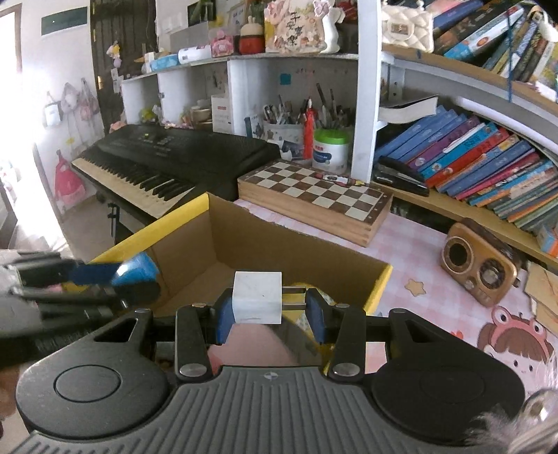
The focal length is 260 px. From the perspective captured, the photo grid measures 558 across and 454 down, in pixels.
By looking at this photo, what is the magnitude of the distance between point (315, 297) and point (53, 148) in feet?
8.389

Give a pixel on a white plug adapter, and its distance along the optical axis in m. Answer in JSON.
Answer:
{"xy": [258, 297], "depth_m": 0.127}

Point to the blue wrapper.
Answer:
(138, 269)

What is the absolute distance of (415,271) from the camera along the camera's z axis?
360 mm

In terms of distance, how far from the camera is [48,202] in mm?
1790

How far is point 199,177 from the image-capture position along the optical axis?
566 millimetres

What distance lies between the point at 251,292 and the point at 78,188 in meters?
2.513

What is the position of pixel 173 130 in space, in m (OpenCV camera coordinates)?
(-0.340, -0.360, 0.832)

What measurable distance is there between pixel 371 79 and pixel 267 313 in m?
0.452

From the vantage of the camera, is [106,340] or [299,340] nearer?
[106,340]

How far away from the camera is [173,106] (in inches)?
36.66

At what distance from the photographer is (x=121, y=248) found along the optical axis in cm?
24.5

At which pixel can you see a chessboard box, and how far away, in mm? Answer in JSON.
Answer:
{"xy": [314, 199], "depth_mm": 448}

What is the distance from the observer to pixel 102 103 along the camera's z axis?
1764mm

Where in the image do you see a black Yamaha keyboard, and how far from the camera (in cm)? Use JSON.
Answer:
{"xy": [167, 157], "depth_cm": 66.9}

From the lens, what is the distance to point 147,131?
88.8cm

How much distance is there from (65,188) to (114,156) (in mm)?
1602

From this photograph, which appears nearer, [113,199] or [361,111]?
[361,111]

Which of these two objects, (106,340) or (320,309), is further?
(320,309)

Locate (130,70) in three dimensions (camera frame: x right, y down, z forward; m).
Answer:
(-0.913, -1.067, 1.297)

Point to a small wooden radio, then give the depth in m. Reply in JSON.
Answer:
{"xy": [480, 265], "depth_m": 0.284}

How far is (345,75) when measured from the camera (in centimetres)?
66.0
